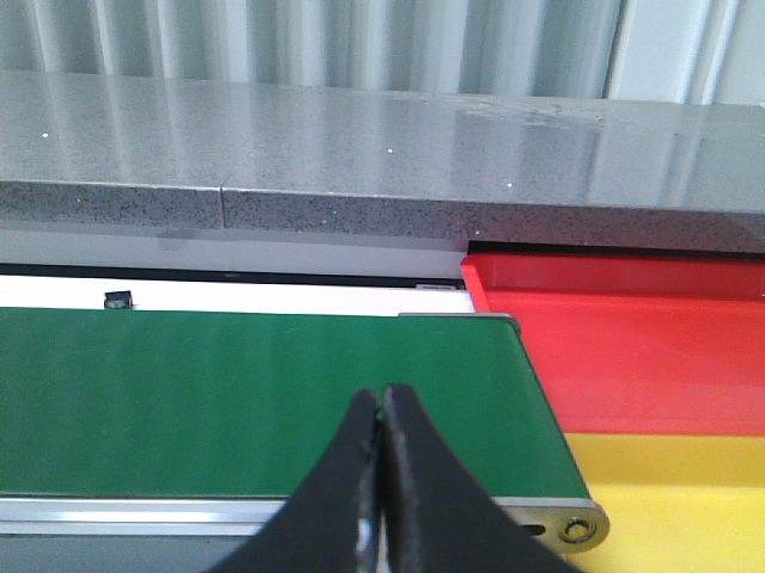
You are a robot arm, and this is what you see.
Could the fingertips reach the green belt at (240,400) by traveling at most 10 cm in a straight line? Nope.
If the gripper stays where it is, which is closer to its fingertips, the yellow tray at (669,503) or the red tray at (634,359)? The yellow tray.
